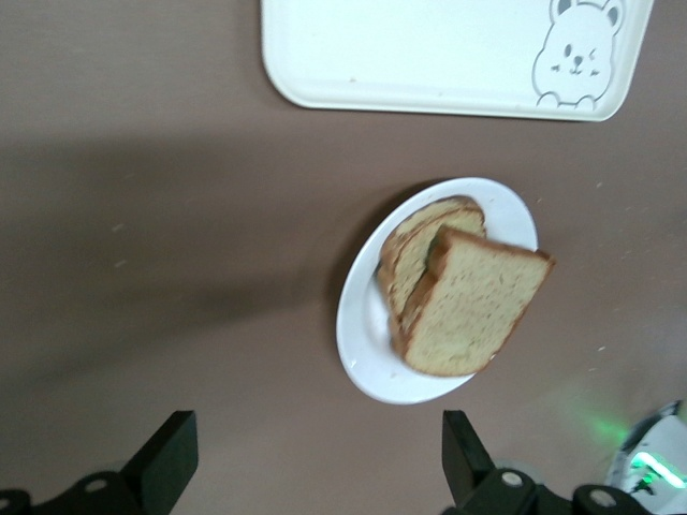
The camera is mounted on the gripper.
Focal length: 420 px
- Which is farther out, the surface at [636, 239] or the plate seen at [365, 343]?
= surface at [636, 239]
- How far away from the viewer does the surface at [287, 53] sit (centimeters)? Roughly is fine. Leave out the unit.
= 27
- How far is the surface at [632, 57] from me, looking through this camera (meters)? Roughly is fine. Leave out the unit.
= 0.41
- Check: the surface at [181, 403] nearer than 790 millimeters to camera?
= yes
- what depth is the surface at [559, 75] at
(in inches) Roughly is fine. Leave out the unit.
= 15
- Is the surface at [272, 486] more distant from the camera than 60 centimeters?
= no
